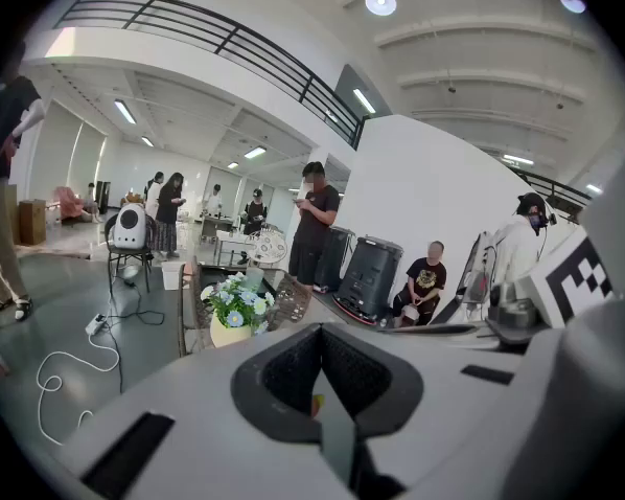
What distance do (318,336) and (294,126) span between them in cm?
272.1

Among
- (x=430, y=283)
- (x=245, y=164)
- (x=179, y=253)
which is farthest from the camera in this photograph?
(x=245, y=164)

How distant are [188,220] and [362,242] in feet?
11.176

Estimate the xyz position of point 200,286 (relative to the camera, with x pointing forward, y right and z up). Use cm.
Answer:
(56.0, -45.7, -14.8)

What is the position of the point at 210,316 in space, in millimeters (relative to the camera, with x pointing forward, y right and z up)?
(437, -327, -214)

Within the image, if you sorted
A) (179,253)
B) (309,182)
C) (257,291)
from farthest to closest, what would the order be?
(179,253)
(309,182)
(257,291)

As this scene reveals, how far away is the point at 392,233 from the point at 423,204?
2.134 feet

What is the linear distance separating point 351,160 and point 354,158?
0.402ft

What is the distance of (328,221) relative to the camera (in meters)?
1.427

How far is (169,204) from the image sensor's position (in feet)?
6.674

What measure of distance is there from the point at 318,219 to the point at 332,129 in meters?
2.108

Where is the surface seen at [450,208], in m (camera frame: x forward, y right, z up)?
(1.736, 1.924, 0.574)

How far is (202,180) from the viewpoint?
4.533 m

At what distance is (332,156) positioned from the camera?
8.663 feet

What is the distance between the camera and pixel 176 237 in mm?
2316

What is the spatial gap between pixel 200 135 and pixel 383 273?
16.055ft

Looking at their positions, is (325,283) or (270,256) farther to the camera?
(325,283)

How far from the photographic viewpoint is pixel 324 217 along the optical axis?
1413 millimetres

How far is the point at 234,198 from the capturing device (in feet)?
16.484

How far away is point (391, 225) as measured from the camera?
2.305 m

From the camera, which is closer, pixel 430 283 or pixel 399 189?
pixel 430 283

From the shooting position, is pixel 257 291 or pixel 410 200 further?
pixel 410 200

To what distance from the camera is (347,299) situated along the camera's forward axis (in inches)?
77.18
